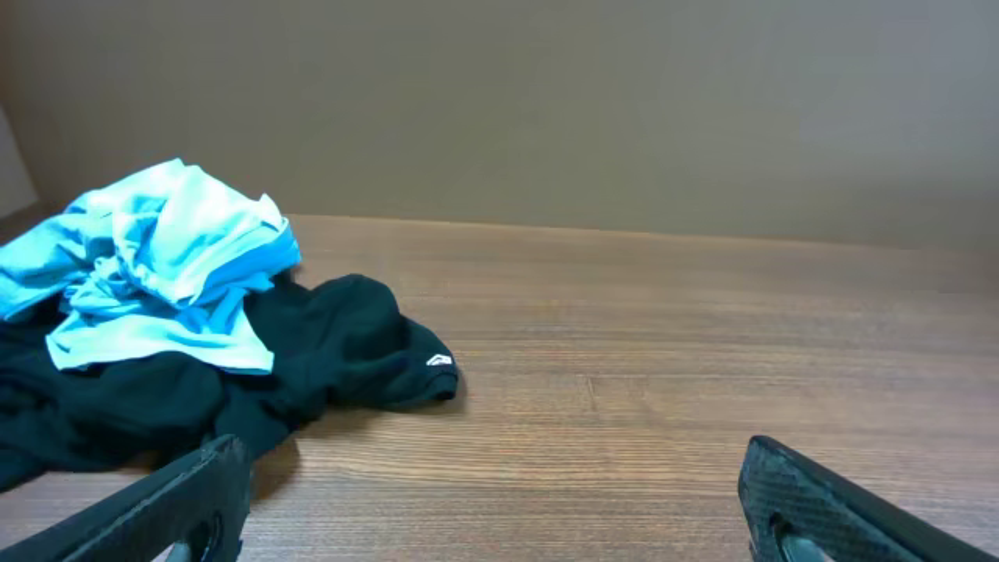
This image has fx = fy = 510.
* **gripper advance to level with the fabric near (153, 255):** 23.8 centimeters
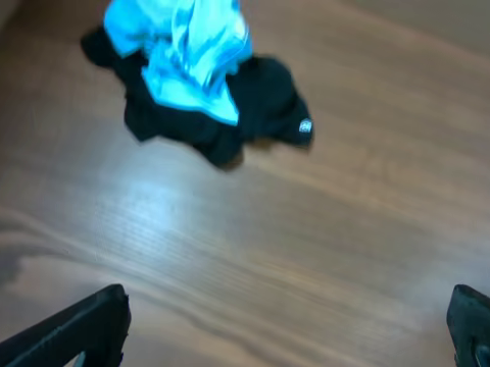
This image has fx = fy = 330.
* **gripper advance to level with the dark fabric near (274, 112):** 43.9 centimeters
